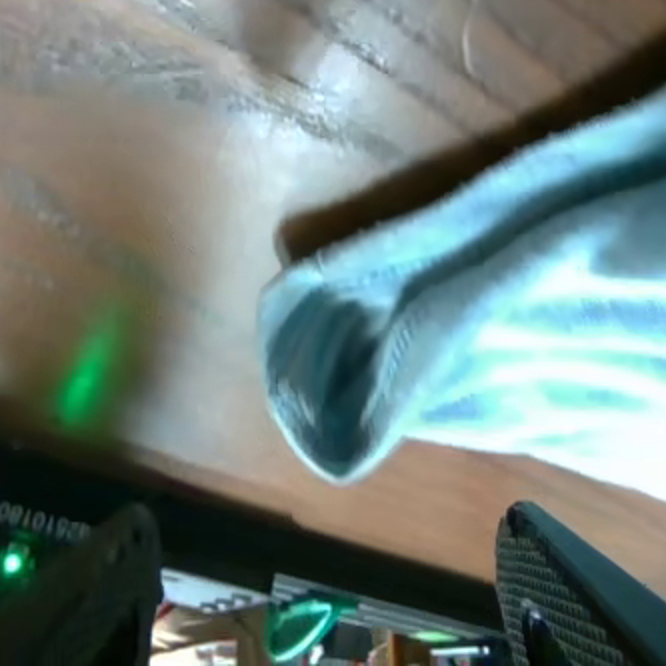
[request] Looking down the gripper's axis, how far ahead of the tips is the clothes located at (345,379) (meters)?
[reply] 0.038 metres
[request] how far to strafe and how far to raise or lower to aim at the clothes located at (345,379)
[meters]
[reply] Right by 0.004 metres, then up by 0.003 metres
